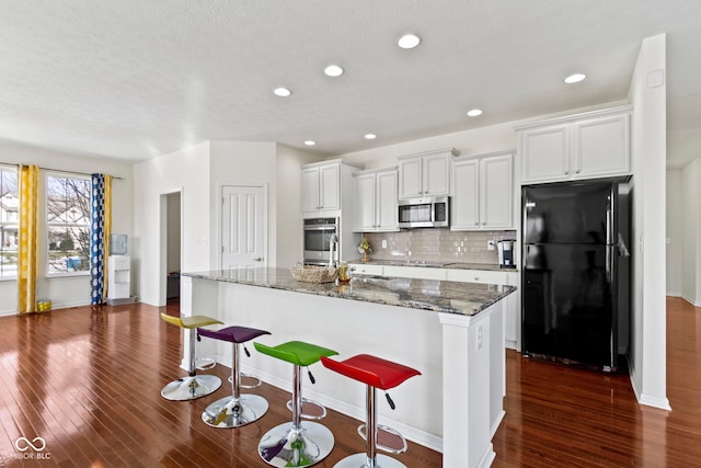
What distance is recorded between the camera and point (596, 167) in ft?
11.2

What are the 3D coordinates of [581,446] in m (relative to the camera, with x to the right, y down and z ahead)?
(1.41, 1.30, 2.13)

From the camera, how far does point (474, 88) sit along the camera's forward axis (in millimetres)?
3496

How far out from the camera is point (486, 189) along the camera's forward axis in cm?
434

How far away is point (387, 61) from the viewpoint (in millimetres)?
2980

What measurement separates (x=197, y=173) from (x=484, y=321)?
5.02 m

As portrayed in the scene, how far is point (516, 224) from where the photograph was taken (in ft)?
12.8

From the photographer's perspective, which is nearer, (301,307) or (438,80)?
(301,307)

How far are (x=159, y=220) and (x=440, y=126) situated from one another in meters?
5.20

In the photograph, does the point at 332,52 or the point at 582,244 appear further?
the point at 582,244

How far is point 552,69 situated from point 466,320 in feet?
8.75

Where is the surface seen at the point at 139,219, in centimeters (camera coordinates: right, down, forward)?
(-418, -28, 695)

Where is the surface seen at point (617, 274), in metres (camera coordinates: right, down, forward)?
(2.48, 0.38, 3.25)

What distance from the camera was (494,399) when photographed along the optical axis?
7.57ft

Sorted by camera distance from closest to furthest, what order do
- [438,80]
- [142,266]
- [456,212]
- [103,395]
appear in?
[103,395], [438,80], [456,212], [142,266]

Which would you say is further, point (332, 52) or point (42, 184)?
point (42, 184)

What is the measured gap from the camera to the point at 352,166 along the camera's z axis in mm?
5598

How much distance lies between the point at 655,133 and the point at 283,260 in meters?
4.62

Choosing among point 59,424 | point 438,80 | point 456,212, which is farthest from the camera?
point 456,212

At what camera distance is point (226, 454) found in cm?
205

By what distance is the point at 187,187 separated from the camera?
572 cm

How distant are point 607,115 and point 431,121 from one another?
1837 mm

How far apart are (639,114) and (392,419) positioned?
308 centimetres
